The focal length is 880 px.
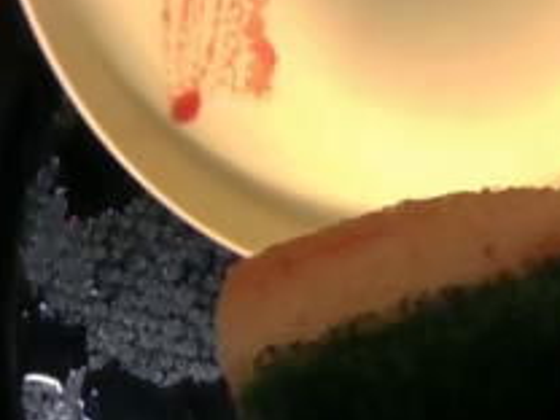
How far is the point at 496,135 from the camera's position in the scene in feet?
0.724

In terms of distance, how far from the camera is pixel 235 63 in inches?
8.00

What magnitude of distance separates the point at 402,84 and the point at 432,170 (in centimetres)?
2.3

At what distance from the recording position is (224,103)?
20.5 cm

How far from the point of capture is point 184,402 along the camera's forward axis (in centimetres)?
23.8

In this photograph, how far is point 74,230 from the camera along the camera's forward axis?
0.222 meters

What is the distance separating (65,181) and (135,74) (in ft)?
0.120

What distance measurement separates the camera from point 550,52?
21.6 centimetres

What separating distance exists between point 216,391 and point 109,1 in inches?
4.03

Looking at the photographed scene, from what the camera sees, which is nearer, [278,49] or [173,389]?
[278,49]

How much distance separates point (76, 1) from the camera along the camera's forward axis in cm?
18.7

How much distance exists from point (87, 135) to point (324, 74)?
55mm

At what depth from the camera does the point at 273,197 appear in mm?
214

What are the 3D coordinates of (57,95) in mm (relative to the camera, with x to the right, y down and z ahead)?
(-45, -24, 211)

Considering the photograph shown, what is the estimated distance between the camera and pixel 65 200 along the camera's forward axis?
22.0 cm

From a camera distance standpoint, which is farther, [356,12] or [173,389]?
[173,389]

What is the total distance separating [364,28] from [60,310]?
0.322 feet

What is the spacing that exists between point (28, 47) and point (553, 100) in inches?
4.71

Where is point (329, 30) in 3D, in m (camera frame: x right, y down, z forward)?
(0.012, -0.040, 0.205)

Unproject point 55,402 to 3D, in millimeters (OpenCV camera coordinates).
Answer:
(-53, 48, 232)
